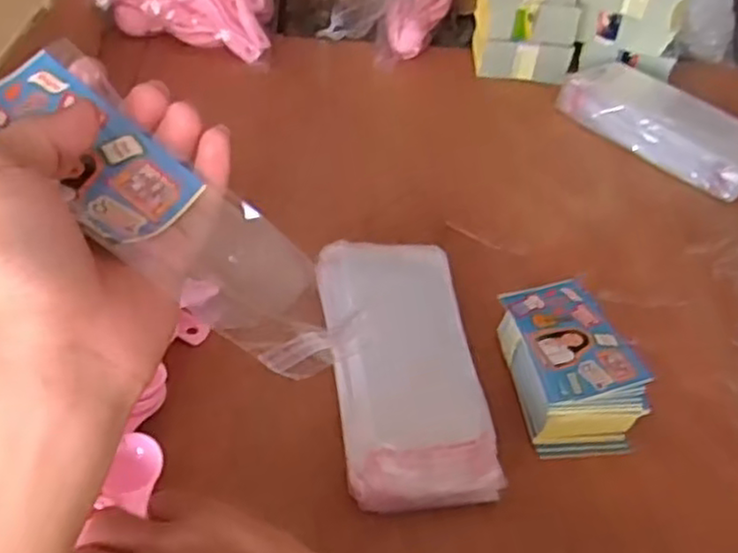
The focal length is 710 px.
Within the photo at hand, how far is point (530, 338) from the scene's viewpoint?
449 millimetres

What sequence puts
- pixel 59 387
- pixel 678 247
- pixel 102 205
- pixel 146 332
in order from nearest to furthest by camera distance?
1. pixel 59 387
2. pixel 146 332
3. pixel 102 205
4. pixel 678 247

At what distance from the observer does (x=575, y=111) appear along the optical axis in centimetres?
72.4

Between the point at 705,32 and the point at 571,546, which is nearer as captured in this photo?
the point at 571,546

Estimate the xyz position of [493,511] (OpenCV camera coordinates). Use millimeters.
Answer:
(73, 137, 401)

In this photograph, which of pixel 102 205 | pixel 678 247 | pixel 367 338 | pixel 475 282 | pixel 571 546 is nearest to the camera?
pixel 102 205

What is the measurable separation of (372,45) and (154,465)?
55.9 cm

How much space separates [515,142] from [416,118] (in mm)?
101

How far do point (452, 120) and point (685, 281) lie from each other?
0.27 meters

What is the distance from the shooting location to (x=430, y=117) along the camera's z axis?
718mm

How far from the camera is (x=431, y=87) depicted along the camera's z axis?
0.75 meters

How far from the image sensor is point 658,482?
42.5 cm

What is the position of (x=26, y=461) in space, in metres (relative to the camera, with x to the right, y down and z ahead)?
(-0.104, 0.057, 0.209)

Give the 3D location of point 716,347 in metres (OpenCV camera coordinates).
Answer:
(0.253, 0.054, 0.518)

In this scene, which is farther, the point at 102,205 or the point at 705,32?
the point at 705,32

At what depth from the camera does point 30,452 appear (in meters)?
0.21

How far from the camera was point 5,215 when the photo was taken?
0.22 meters

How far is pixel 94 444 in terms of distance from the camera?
225 mm

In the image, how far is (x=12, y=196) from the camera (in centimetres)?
22.3

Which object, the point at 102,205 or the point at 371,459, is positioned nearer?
the point at 102,205

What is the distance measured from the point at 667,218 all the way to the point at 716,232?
42 mm

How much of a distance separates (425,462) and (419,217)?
0.25 metres

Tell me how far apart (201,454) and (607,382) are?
0.816 feet
